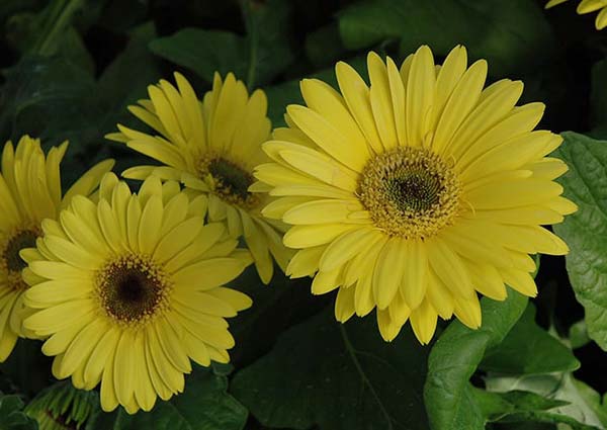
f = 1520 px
How wide is the flower center disc at [410, 192] where the fingers would close on it, in mm? Answer in JSON.
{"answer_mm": 31}
How far is the dark brown flower center at [132, 288] to the flower center disc at [410, 192], in mm? Answer in JSON.
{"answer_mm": 93}
At what distance from the camera does the dark brown flower center at [132, 288] appear, in mm? Answer in JSON.
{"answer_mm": 482}
Let's figure out how wide the dark brown flower center at [132, 288] is. Use mm. Answer in JSON.
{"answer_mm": 22}
Please tell me the depth of the flower center disc at [410, 192] as seen from the camera. Use mm. Answer in JSON.
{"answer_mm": 476}
